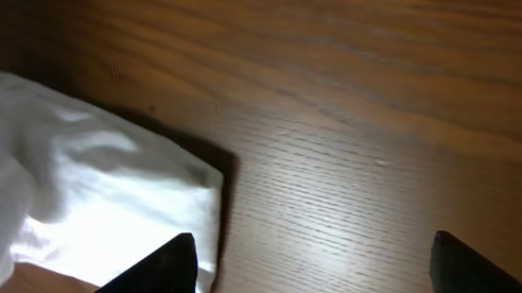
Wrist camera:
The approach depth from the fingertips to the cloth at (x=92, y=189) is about 15.0 cm.
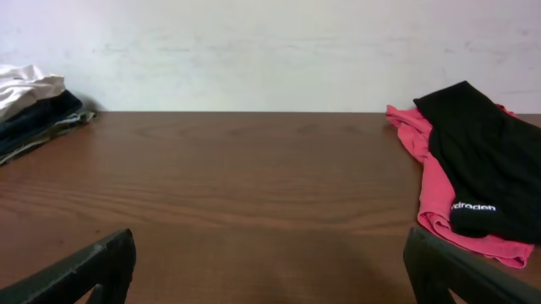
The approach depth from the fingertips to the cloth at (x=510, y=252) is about 13.4 cm.
